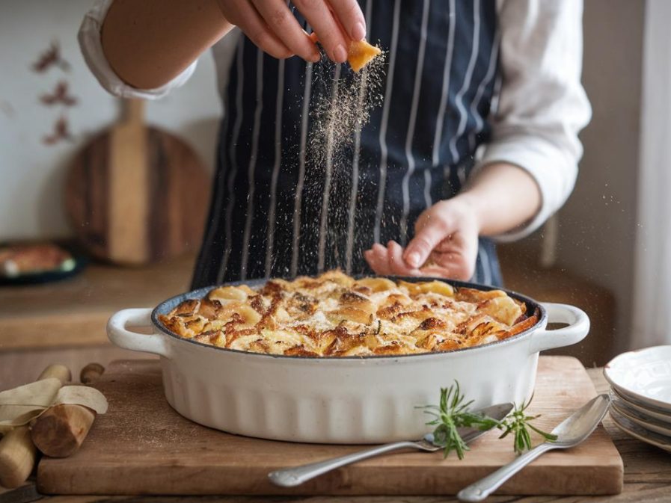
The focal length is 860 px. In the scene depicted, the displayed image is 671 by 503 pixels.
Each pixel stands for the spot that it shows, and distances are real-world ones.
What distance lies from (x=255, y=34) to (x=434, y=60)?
19.8 inches

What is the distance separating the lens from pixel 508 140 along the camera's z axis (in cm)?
147

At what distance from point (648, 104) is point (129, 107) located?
1.48 metres

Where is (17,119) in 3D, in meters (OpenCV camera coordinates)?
(-0.95, -0.39, 2.58)

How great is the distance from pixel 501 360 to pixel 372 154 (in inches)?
23.5

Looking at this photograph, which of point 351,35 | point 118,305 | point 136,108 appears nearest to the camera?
point 351,35

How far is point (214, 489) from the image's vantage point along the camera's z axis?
0.81 meters

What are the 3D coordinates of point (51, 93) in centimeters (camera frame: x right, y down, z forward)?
(-85, -47, 259)

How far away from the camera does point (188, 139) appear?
2688 millimetres

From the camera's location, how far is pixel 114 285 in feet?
7.70

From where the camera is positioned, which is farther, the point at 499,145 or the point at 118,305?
the point at 118,305

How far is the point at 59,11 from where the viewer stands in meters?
2.52

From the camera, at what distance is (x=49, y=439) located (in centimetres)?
82

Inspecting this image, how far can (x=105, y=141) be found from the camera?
2.58m

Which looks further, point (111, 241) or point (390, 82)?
point (111, 241)

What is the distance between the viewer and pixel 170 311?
1.05 metres

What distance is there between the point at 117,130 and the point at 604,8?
4.64ft

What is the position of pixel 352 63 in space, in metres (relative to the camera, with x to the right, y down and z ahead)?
(0.02, -0.22, 1.01)

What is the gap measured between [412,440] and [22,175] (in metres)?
2.06

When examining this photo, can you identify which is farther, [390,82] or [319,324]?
[390,82]

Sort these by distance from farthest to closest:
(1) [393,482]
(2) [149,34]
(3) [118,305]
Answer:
1. (3) [118,305]
2. (2) [149,34]
3. (1) [393,482]

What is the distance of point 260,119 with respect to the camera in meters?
1.43

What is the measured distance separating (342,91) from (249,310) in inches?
16.8
